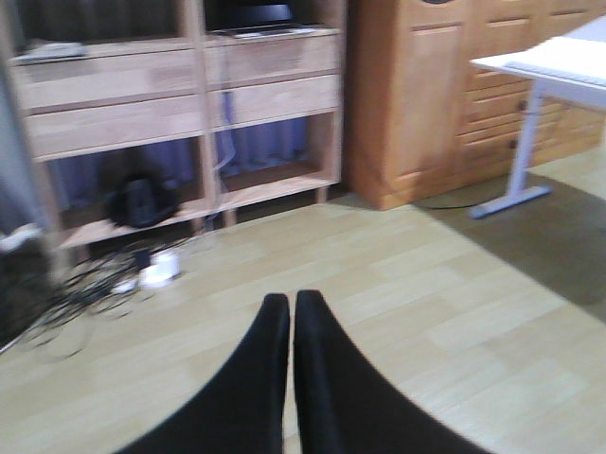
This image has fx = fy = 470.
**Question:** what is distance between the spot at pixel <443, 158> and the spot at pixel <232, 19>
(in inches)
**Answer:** Approx. 43 in

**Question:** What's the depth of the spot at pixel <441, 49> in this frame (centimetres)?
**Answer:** Approx. 185 cm

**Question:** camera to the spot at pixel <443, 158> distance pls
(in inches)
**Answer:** Approx. 83 in

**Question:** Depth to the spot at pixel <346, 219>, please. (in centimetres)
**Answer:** Approx. 202 cm

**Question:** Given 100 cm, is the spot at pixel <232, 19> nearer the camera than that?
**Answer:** No

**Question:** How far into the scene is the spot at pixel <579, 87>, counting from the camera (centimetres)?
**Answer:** Approx. 145 cm

